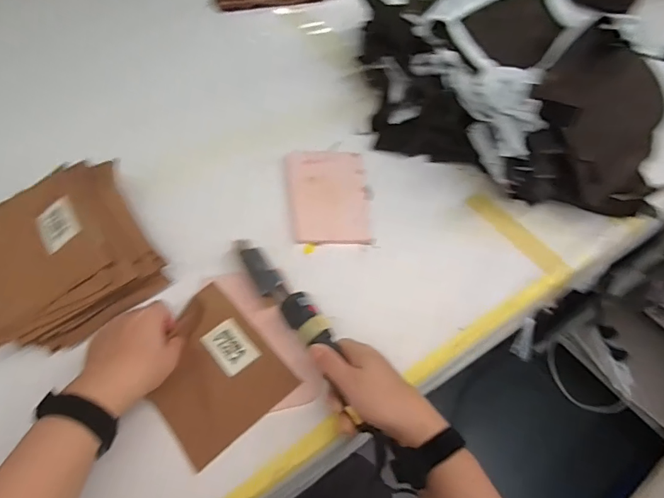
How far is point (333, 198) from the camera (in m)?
0.640
